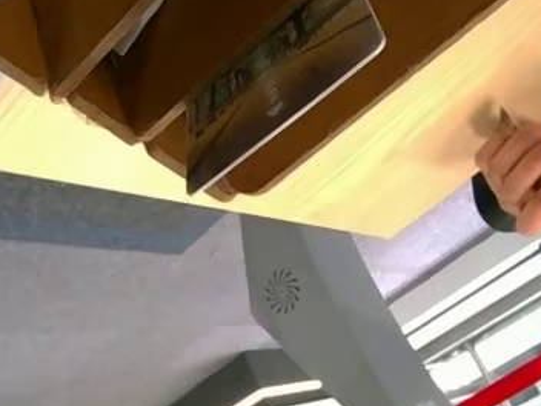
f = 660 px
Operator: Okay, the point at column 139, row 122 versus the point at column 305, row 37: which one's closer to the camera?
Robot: the point at column 305, row 37
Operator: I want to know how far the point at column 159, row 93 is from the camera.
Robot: 17 centimeters
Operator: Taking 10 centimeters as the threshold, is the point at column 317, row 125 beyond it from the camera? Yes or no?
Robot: yes
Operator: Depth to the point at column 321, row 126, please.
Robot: 17 centimeters
